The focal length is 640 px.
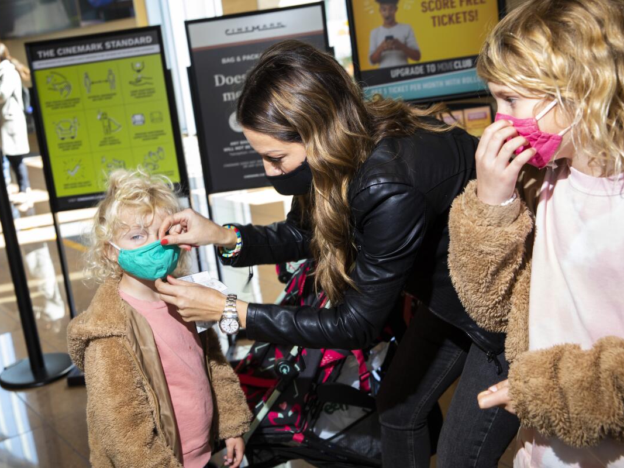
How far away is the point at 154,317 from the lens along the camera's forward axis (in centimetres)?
212

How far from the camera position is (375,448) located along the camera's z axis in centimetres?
245

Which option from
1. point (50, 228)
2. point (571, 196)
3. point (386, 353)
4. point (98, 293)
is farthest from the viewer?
point (50, 228)

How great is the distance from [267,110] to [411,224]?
53 centimetres

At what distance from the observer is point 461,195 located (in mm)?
1626

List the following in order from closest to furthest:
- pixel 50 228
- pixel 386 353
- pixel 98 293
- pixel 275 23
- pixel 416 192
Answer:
pixel 416 192 < pixel 98 293 < pixel 386 353 < pixel 275 23 < pixel 50 228

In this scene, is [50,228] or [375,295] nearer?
[375,295]

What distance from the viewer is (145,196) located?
84.4 inches

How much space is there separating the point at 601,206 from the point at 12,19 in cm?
1894

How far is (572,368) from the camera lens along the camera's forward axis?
136 cm

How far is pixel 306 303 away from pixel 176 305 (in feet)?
2.21

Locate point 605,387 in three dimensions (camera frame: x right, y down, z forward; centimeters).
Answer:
(60, 32, 133)

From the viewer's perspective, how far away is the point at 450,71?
4250 mm

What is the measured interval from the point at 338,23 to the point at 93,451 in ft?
44.1

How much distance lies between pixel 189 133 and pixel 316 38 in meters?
11.0

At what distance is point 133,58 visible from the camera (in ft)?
12.2

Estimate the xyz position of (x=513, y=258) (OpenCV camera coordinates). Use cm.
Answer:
(49, 6, 158)

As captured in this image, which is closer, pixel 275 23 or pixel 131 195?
pixel 131 195

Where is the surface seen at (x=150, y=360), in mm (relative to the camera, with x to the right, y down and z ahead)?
(-513, 399, 2027)

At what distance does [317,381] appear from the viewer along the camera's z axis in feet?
8.01

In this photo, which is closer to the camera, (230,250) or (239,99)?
(239,99)

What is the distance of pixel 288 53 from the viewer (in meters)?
1.89

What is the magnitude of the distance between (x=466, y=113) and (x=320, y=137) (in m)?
2.82
